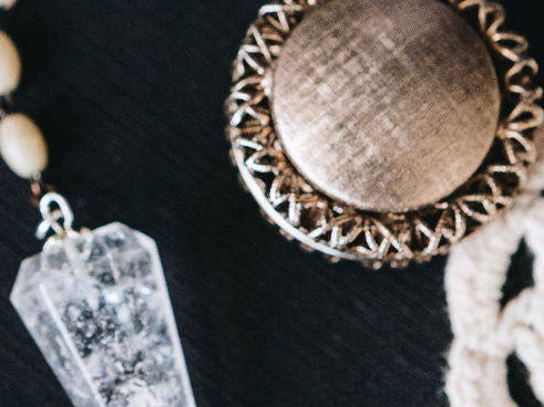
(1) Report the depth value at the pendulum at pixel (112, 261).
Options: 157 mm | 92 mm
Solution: 157 mm
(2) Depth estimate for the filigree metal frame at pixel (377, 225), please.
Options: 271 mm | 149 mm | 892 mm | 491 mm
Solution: 149 mm
